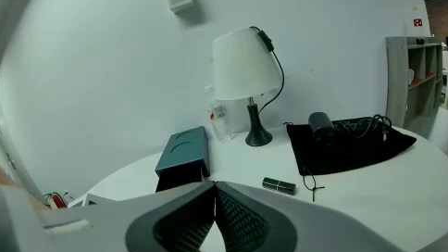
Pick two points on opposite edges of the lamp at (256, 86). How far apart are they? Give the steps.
True size: about 18.1 cm
Edge pixels: (216, 90), (282, 84)
Size in the image = sqrt((282 - 216)^2 + (90 - 84)^2) = 66 px
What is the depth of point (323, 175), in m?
0.27
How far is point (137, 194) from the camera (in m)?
0.38
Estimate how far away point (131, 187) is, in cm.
41.9
